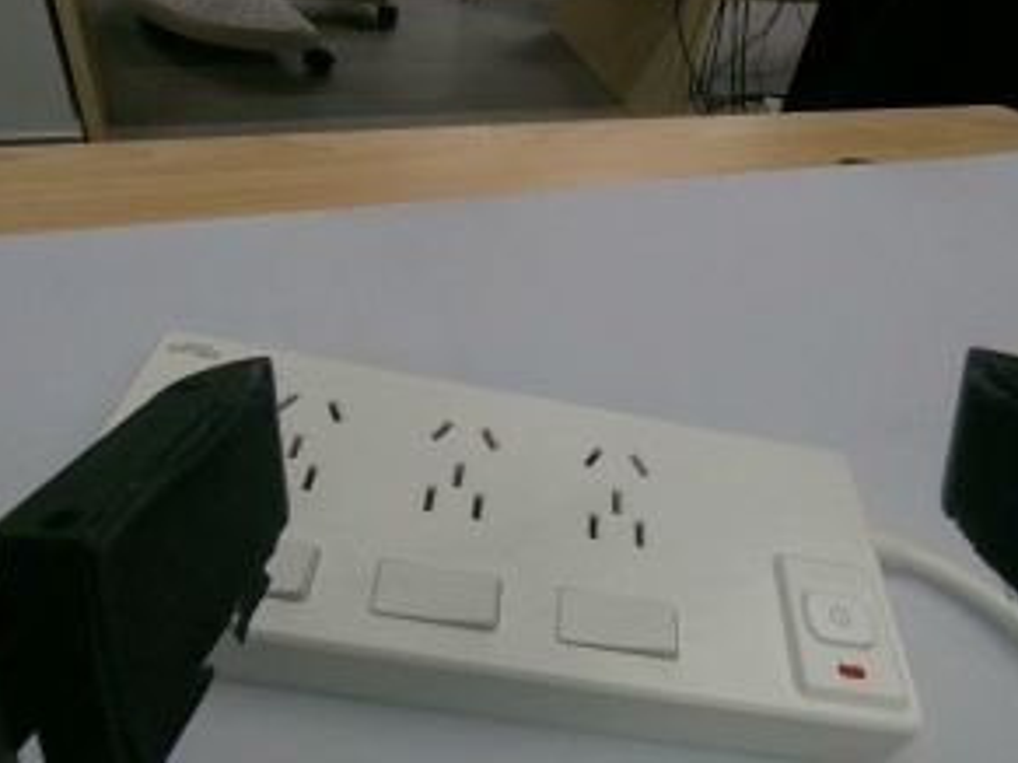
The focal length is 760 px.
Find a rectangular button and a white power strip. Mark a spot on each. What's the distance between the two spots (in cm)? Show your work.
Rectangular button: at (435, 596), depth ≈ 17.9 cm
White power strip: at (557, 561), depth ≈ 19.3 cm
Offset across the image ≈ 3.0 cm
Depth offset = 19.3 − 17.9 = 1.4 cm
Straight-line distance = √(offset across the image² + depth offset²) = √(3.0² + 1.4²) = 3.3 cm
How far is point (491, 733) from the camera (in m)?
0.18
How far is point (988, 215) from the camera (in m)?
0.44
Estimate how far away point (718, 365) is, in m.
0.30
